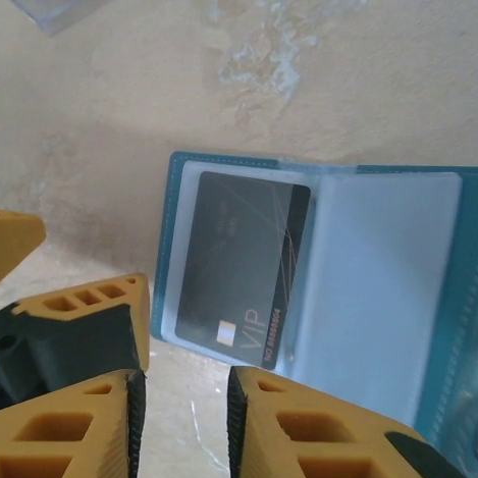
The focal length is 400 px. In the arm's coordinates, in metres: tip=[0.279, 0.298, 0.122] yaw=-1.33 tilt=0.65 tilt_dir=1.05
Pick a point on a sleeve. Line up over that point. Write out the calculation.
Sleeve: at (380, 274)
Spot straight below the gripper: (292, 310)
Gap right in the picture ≈ 0.035 m
Gap up in the picture ≈ 0.017 m
Picture right, in the arm's axes = (cos(yaw), sin(yaw)) = (cos(-1.33), sin(-1.33)) = (0.238, -0.971)
Picture up, in the arm's axes = (-sin(yaw), cos(yaw)) = (0.971, 0.238)
Move = gap right × picture right + gap up × picture up = 0.035 × (0.238, -0.971) + 0.017 × (0.971, 0.238) = (0.025, -0.030) m
New position = tip + move = (0.279, 0.298) + (0.025, -0.030) = (0.304, 0.268) m
Distance to move = √(0.025² + (-0.030)²) = 0.039 m
Lined up before the move (within 0.02 m)? 0.039 ≥ 0.02, so no
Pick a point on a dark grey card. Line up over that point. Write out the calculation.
Dark grey card: at (243, 270)
Spot straight below the gripper: (292, 310)
Gap right in the picture ≈ -0.023 m
Gap up in the picture ≈ 0.017 m
Picture right, in the arm's axes = (cos(yaw), sin(yaw)) = (cos(-1.33), sin(-1.33)) = (0.238, -0.971)
Picture up, in the arm's axes = (-sin(yaw), cos(yaw)) = (0.971, 0.238)
Move = gap right × picture right + gap up × picture up = -0.023 × (0.238, -0.971) + 0.017 × (0.971, 0.238) = (0.011, 0.026) m
New position = tip + move = (0.279, 0.298) + (0.011, 0.026) = (0.290, 0.324) m
Distance to move = √(0.011² + 0.026²) = 0.028 m
Lined up before the move (within 0.02 m)? 0.028 ≥ 0.02, so no
